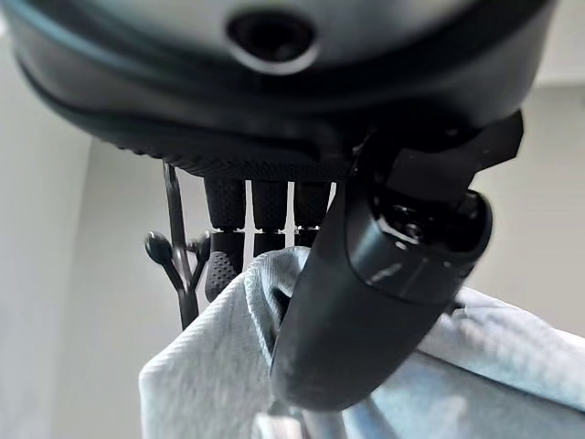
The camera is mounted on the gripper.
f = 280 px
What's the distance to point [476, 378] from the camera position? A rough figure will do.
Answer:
About 11cm.
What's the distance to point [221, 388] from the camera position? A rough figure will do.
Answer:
About 10cm.
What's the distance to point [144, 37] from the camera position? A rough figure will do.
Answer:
About 4cm.
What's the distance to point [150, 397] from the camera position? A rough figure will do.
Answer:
About 10cm.
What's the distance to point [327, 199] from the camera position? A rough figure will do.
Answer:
About 14cm.
